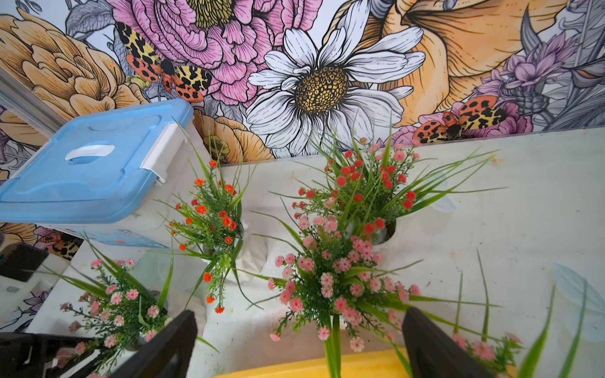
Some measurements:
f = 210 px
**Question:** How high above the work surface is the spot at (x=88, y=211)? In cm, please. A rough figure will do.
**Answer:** It's 18 cm up.

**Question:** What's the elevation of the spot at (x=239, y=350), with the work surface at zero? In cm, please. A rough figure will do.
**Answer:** It's 0 cm up.

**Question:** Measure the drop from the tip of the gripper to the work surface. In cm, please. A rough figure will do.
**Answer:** I'd estimate 25 cm.

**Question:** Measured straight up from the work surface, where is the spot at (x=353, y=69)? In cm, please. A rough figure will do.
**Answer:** It's 16 cm up.

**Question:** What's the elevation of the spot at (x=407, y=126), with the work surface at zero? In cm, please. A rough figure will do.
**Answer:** It's 4 cm up.

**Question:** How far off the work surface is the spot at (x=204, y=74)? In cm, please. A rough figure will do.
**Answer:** Its height is 20 cm.

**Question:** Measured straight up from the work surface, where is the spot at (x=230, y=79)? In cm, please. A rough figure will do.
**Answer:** It's 18 cm up.

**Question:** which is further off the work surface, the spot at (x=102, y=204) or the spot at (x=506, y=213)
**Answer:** The spot at (x=102, y=204) is higher.

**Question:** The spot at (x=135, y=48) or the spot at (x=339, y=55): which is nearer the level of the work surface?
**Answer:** The spot at (x=339, y=55) is lower.

